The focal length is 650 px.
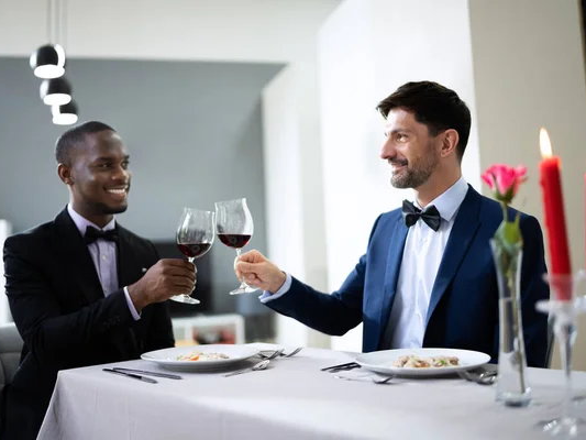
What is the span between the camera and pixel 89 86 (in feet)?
27.1

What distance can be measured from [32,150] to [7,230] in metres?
1.18

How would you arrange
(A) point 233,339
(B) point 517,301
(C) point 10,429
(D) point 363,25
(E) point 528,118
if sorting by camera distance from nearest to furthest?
(B) point 517,301 < (C) point 10,429 < (E) point 528,118 < (D) point 363,25 < (A) point 233,339

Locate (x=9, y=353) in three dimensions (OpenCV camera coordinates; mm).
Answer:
(-924, 435, 2108)

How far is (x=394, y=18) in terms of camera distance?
3650 mm

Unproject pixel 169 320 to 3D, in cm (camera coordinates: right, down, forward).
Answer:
(-45, 37, 237)

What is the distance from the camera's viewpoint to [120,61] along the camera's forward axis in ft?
27.5

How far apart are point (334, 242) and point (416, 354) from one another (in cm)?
322

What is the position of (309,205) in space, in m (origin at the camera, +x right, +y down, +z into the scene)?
(0.16, -0.15, 6.41)

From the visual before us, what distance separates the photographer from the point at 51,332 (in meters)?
1.90

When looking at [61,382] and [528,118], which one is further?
[528,118]

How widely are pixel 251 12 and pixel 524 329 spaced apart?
494cm

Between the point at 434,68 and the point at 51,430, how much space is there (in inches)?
96.2

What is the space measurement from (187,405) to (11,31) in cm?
588

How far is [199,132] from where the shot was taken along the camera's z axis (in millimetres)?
8653

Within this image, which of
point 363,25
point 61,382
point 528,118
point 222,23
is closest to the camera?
point 61,382

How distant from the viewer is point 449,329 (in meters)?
1.76

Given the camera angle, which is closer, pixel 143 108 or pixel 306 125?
pixel 306 125

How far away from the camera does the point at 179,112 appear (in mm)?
8586

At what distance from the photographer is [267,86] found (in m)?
8.45

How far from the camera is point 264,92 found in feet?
27.5

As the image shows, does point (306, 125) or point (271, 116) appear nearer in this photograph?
point (306, 125)

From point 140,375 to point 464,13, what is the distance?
7.36ft
